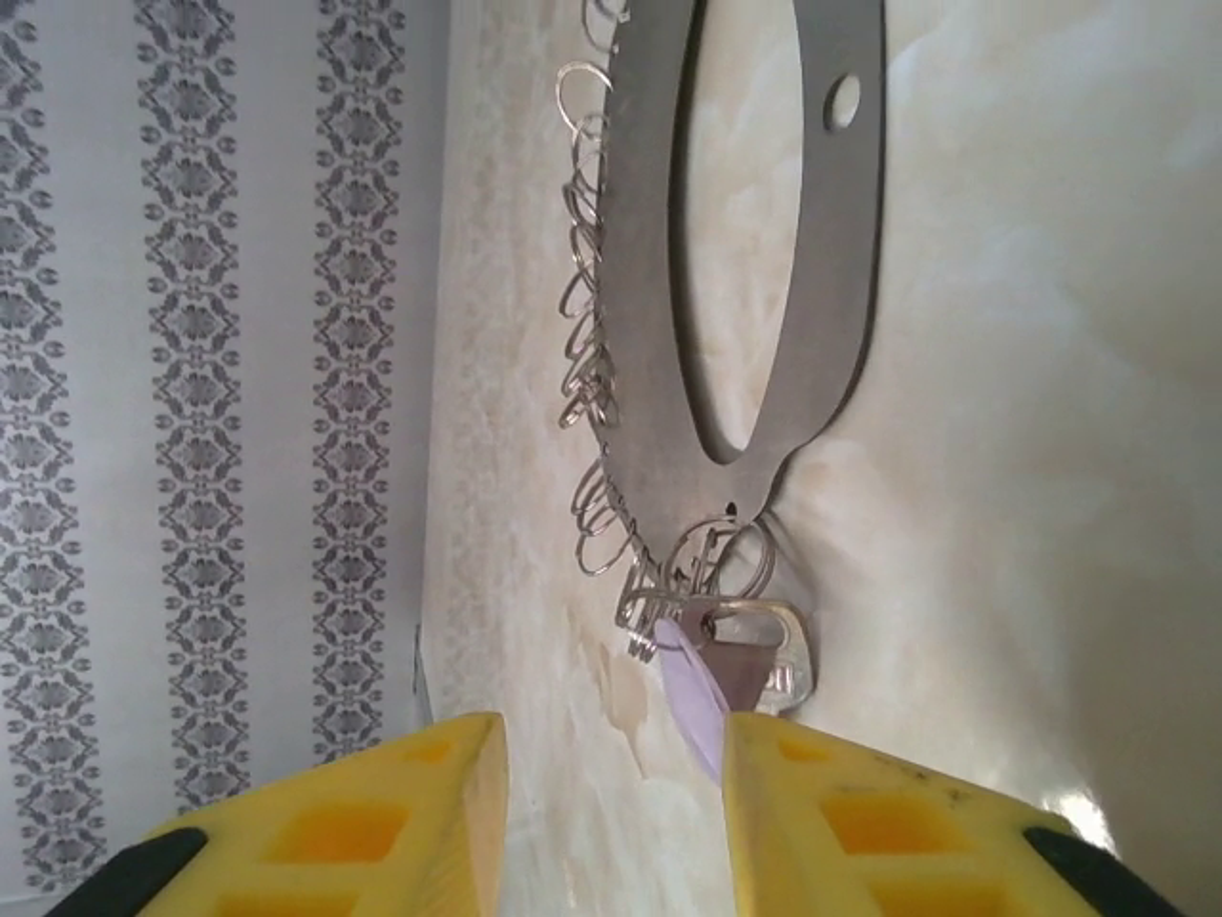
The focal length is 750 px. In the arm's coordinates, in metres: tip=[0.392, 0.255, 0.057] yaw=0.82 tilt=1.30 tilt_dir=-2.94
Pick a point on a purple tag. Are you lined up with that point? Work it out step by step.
Purple tag: pixel (692, 673)
Going straight down, the gripper lands at: (905, 724)
Gap right in the image ≈ -0.034 m
Gap up in the image ≈ 0.004 m
Image right, in the arm's axes = (cos(yaw), sin(yaw)) = (cos(0.82), sin(0.82)) = (0.682, 0.731)
Image up, in the arm's axes = (-sin(yaw), cos(yaw)) = (-0.731, 0.682)
Move = gap right × image right + gap up × image up = -0.034 × (0.682, 0.731) + 0.004 × (-0.731, 0.682) = (-0.026, -0.022) m
Target = tip + move = (0.392, 0.255) + (-0.026, -0.022) = (0.366, 0.233) m
Length of the move = √((-0.026)² + (-0.022)²) = 0.034 m
Lined up (within 0.02 m)? 0.034 ≥ 0.02, so no
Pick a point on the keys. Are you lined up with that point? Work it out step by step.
Keys: pixel (741, 669)
Going straight down, the gripper lands at: (905, 724)
Gap right in the image ≈ -0.026 m
Gap up in the image ≈ 0.006 m
Image right, in the arm's axes = (cos(yaw), sin(yaw)) = (cos(0.82), sin(0.82)) = (0.682, 0.731)
Image up, in the arm's axes = (-sin(yaw), cos(yaw)) = (-0.731, 0.682)
Move = gap right × image right + gap up × image up = -0.026 × (0.682, 0.731) + 0.006 × (-0.731, 0.682) = (-0.022, -0.015) m
Target = tip + move = (0.392, 0.255) + (-0.022, -0.015) = (0.370, 0.240) m
Length of the move = √((-0.022)² + (-0.015)²) = 0.027 m
Lined up (within 0.02 m)? 0.027 ≥ 0.02, so no
